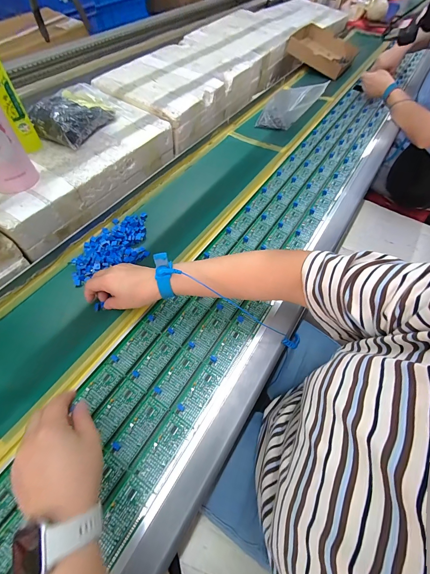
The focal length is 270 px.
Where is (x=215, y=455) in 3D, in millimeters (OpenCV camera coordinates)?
(1, 217, 339)

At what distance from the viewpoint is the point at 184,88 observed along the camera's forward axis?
72.7 centimetres

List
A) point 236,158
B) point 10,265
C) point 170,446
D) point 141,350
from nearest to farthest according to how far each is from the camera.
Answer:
1. point 170,446
2. point 141,350
3. point 10,265
4. point 236,158

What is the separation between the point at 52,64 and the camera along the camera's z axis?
0.950m

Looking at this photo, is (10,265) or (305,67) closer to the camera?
(10,265)

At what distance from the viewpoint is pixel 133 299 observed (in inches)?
15.08

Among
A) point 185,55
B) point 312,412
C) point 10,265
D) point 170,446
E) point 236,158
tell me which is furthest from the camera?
point 185,55

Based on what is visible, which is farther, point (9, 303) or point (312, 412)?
point (9, 303)

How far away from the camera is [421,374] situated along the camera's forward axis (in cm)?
21.1

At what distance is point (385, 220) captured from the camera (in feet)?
2.936

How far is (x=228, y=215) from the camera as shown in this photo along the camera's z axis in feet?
1.872

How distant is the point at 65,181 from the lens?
518 mm

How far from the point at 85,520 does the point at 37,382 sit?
224 mm

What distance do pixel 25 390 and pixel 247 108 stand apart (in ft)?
2.770

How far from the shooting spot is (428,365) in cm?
20.9

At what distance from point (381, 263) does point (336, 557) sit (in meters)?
0.267

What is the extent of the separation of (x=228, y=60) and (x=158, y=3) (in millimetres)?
1669

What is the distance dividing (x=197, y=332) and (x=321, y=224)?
1.164 ft

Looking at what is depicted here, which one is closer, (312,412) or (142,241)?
(312,412)

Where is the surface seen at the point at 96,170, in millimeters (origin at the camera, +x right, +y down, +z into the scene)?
(-244, -239, 548)

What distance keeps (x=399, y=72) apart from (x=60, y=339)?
156.8 centimetres

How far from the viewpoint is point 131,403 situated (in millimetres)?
366

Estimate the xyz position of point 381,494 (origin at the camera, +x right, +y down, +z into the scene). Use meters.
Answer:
(0.117, 0.147, 0.185)
